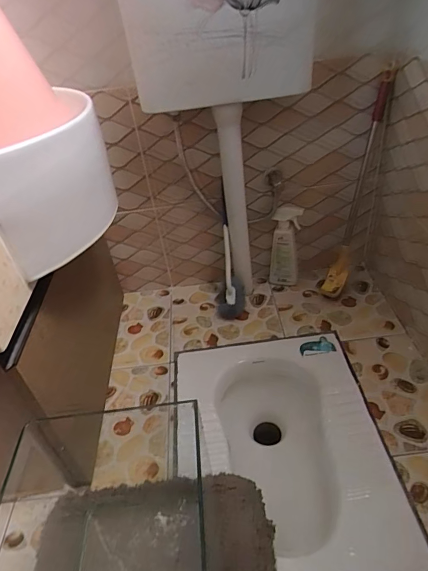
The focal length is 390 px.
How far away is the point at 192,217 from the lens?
1.093 metres

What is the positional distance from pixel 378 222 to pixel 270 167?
1.159 ft

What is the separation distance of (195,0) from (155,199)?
45.5 centimetres

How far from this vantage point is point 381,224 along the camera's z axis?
1079 millimetres

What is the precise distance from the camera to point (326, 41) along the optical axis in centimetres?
88.2

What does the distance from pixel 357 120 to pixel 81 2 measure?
64.6cm

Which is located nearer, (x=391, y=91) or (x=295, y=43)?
(x=295, y=43)

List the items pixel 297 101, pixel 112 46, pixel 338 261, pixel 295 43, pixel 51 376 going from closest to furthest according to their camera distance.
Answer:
pixel 51 376, pixel 295 43, pixel 112 46, pixel 297 101, pixel 338 261

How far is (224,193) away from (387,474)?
2.402ft

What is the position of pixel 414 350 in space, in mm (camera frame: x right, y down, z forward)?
(480, 155, 945)

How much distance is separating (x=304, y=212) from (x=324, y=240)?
0.119m

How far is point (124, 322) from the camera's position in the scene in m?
1.131

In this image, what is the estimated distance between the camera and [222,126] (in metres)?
0.891

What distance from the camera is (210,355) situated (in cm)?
101.0

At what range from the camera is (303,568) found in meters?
0.643

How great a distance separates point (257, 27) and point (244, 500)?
863 mm

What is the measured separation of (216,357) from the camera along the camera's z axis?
100.7cm

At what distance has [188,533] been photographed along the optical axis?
66.8 cm

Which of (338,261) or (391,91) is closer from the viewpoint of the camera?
(391,91)

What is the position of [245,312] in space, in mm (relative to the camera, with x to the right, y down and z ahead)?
(88, 76, 1098)

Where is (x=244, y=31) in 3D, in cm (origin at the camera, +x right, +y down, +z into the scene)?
(5.6, -46.6, 72.4)

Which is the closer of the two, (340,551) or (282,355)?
(340,551)

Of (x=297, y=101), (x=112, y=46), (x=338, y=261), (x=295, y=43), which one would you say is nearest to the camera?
(x=295, y=43)
